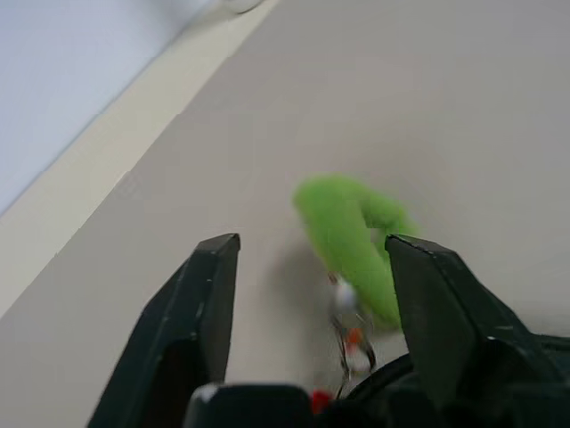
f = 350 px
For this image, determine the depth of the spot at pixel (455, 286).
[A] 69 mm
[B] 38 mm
A

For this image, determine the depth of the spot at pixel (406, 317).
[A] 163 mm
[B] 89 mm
B

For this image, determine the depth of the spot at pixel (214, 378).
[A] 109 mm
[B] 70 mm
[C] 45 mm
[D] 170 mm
B

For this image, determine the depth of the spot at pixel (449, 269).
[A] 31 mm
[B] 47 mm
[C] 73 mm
C

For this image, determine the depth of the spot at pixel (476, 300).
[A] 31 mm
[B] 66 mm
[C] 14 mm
B

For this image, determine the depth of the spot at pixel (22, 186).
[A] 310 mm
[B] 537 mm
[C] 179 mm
B

